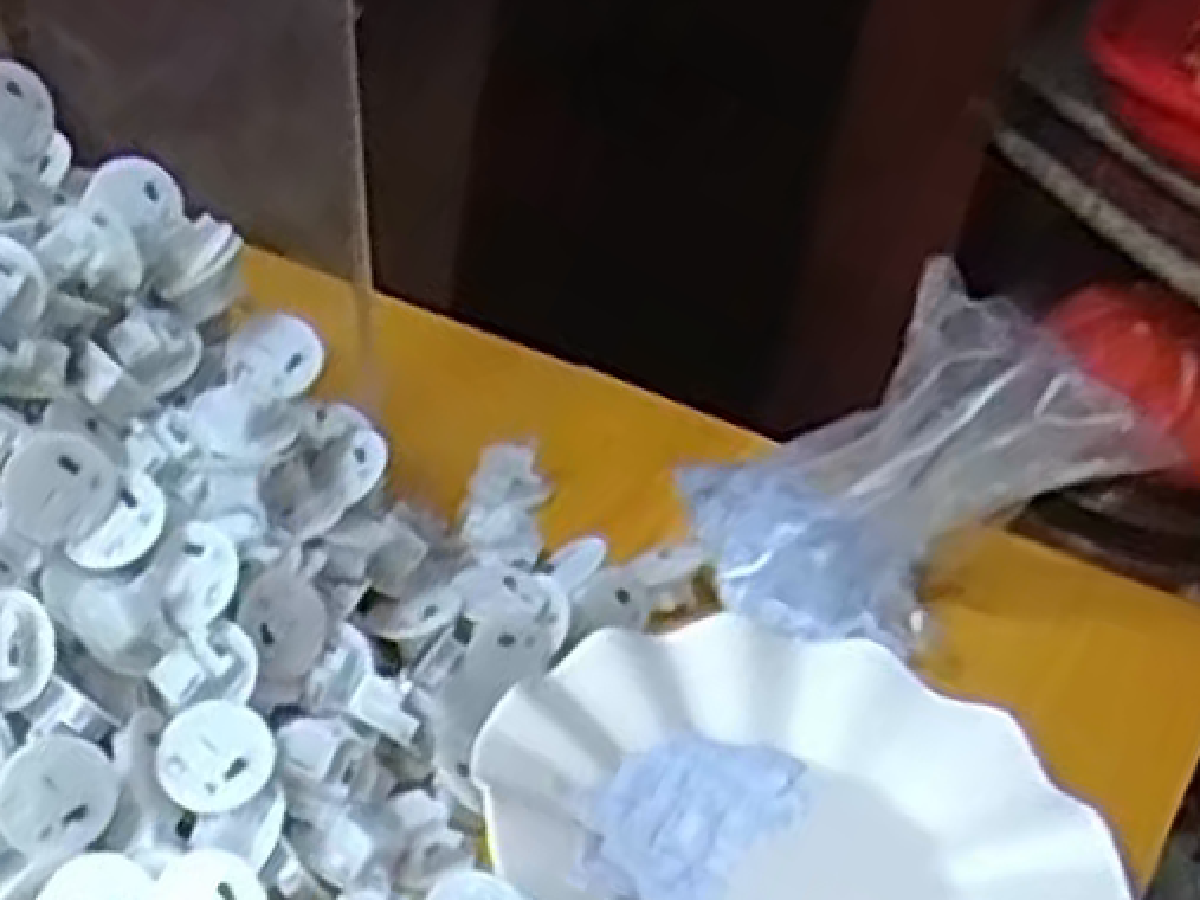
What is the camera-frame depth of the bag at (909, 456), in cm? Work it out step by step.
Edges: (731, 612), (1058, 338)
Real span parallel to the image plane ≈ 15.6 cm
Span in pixels = sqrt((1058 - 731)^2 + (612 - 338)^2) = 427 px
Focal length ≈ 1690 px
Distance = focal length * real span / span in pixels = 1690 * 15.6 / 427 = 61.7 cm
